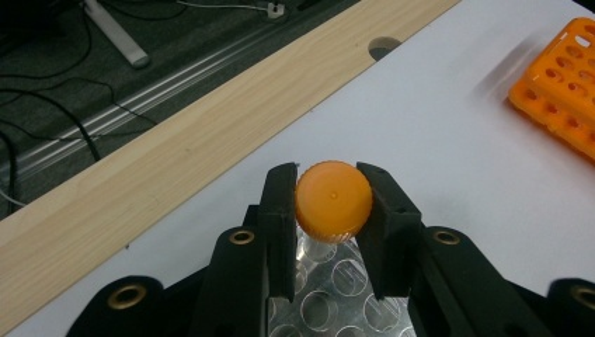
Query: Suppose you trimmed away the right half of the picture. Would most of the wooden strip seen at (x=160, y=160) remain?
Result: yes
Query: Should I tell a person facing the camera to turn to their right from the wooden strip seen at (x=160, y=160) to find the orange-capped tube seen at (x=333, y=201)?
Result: no
